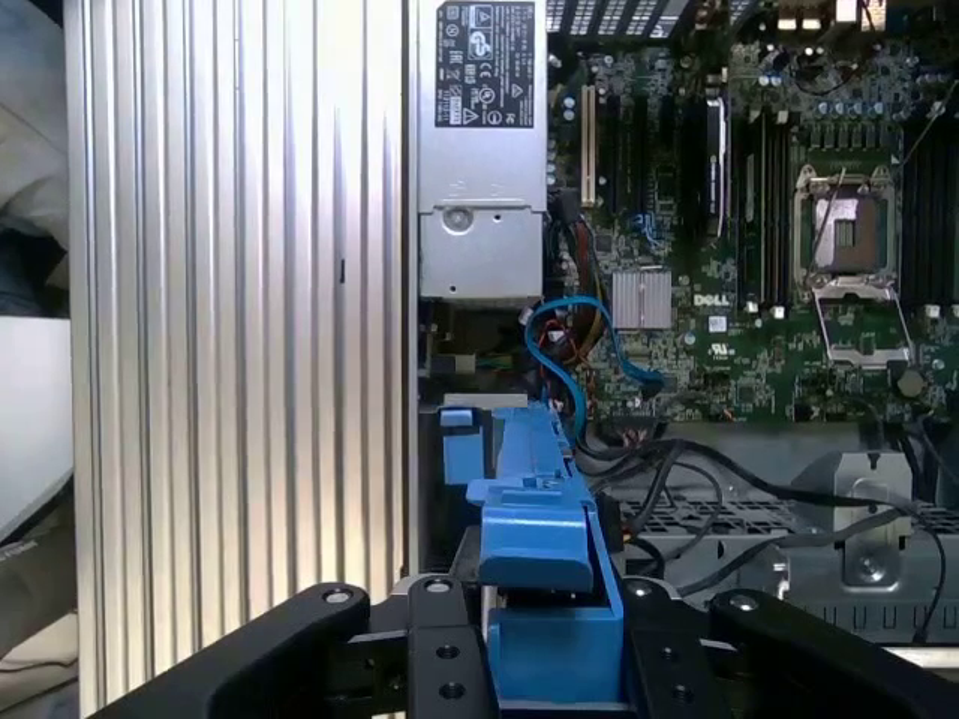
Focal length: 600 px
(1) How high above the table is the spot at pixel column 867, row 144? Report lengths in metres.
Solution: 0.024 meters
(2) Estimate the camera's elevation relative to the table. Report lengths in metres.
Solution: 0.468 meters
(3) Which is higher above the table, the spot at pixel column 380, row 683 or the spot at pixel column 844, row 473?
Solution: the spot at pixel column 380, row 683
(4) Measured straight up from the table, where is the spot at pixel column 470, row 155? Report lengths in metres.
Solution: 0.166 meters
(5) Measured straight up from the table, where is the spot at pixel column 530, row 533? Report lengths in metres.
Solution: 0.354 meters
